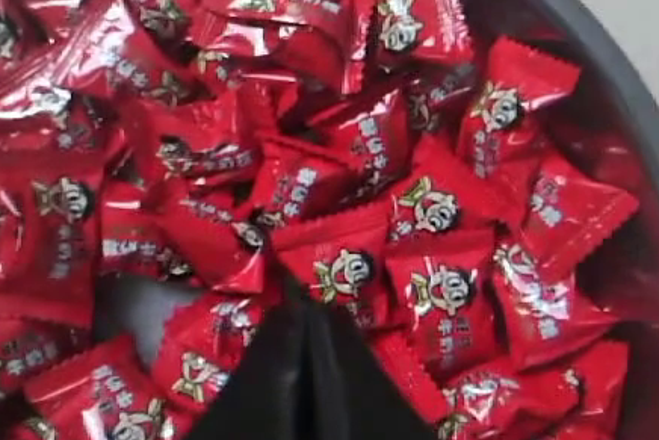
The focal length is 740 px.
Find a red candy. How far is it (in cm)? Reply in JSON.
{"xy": [439, 277], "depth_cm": 19.3}
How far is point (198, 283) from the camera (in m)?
0.20
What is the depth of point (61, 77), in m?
0.20
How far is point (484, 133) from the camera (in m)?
0.19
